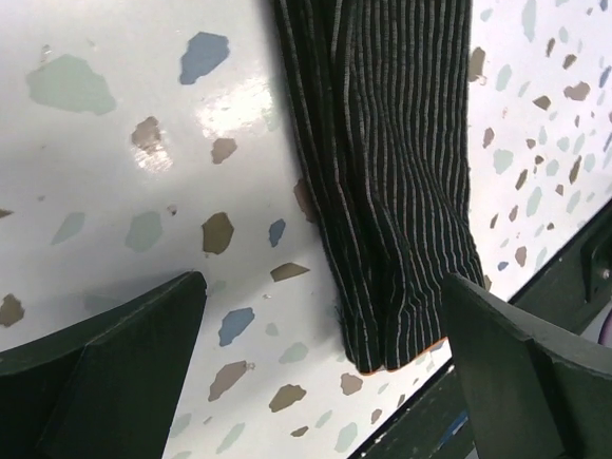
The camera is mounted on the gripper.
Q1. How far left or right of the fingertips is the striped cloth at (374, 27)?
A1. 20 millimetres to the right.

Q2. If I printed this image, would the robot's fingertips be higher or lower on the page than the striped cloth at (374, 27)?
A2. Lower.

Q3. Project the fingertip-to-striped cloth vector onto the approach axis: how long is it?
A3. 71 millimetres.

